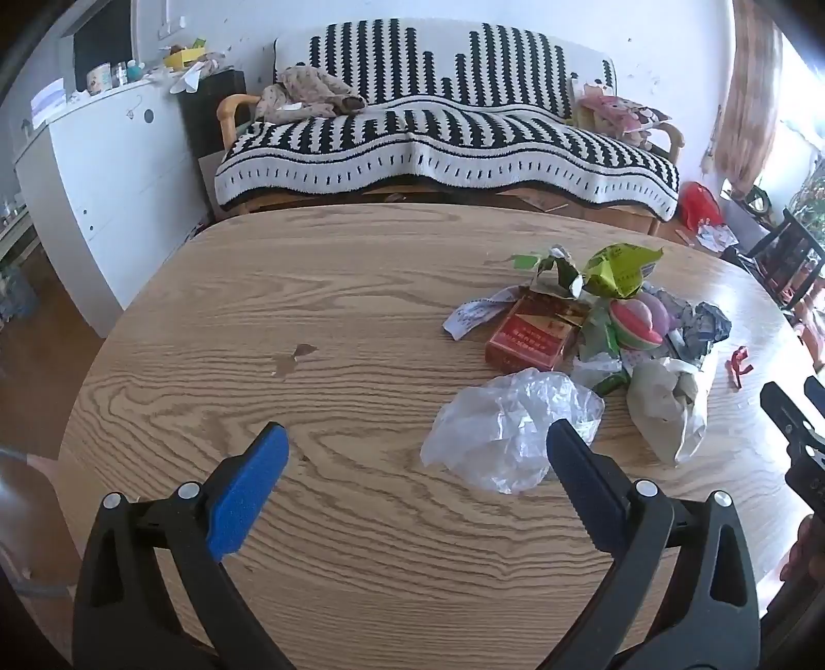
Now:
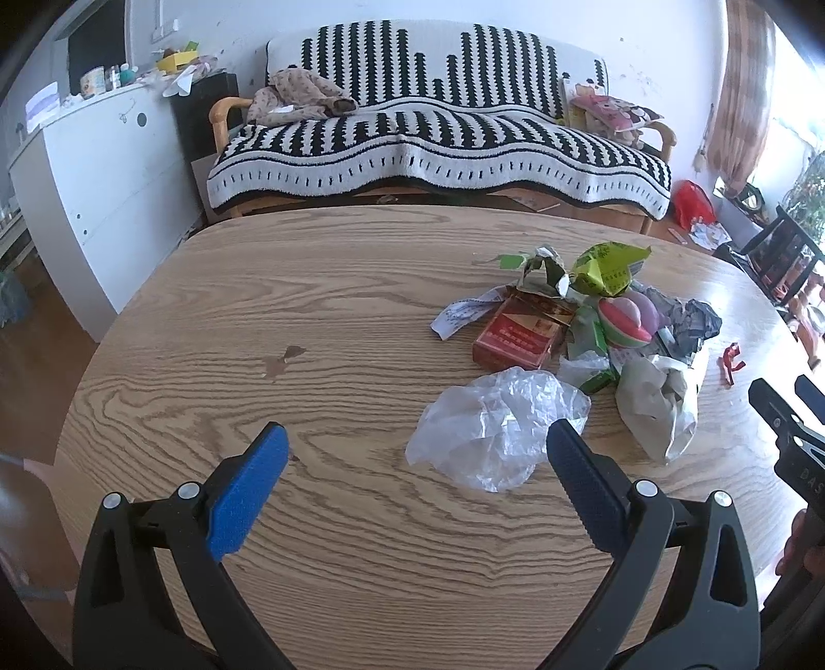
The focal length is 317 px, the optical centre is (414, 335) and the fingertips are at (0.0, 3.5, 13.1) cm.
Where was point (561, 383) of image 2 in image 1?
[575, 385]
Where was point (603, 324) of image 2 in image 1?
[615, 326]
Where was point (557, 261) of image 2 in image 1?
[569, 261]
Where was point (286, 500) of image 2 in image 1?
[296, 500]
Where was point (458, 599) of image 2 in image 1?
[468, 601]
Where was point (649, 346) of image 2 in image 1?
[660, 348]
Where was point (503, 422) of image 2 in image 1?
[520, 424]
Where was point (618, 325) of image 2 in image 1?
[630, 327]
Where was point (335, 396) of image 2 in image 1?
[347, 396]
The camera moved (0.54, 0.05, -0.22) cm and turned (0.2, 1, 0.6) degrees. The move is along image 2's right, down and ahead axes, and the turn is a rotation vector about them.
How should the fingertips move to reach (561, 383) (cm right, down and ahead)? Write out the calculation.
In image 1: (575, 385)
Lens distortion: too large to triangulate
Depth by eye ≈ 17.4 cm
Right of the camera ≈ 8.8 cm
Down from the camera ≈ 2.9 cm
Offset = (right, down, depth) - fingertips = (8.8, 2.9, 17.4) - (0.0, 3.5, 13.1) = (8.8, -0.6, 4.3) cm
Would closing now pinch that exact spot? no
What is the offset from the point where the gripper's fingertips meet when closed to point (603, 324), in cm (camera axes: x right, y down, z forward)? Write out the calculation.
In image 1: (615, 326)
Lens distortion: too large to triangulate
Depth by eye ≈ 24.1 cm
Right of the camera ≈ 16.5 cm
Down from the camera ≈ -0.9 cm
Offset = (right, down, depth) - fingertips = (16.5, -0.9, 24.1) - (0.0, 3.5, 13.1) = (16.5, -4.4, 11.0) cm
Would closing now pinch that exact spot? no
